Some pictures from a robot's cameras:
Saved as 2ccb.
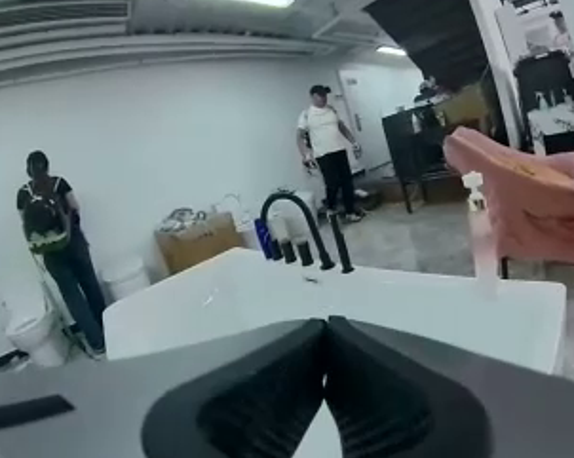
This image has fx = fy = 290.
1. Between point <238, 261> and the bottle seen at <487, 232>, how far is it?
Roughly 1.17 metres
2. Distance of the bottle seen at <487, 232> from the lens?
Roughly 0.48 metres
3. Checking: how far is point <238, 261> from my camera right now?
Roughly 1.46 metres
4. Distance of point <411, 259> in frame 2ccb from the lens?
Roughly 2.05 metres
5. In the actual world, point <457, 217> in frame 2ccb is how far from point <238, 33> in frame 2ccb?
Roughly 3.60 metres
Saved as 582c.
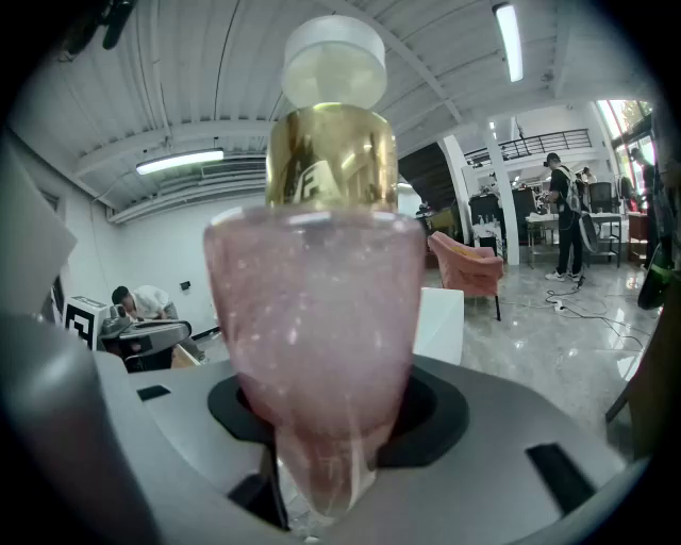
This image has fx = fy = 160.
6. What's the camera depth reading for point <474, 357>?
Roughly 0.89 metres
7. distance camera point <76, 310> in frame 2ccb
Roughly 1.93 metres
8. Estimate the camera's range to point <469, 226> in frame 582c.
Roughly 2.78 metres
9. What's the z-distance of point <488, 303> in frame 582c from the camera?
Roughly 1.46 metres
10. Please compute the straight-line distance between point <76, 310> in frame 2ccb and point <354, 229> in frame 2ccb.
Roughly 2.68 metres
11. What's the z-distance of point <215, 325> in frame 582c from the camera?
Roughly 2.61 metres
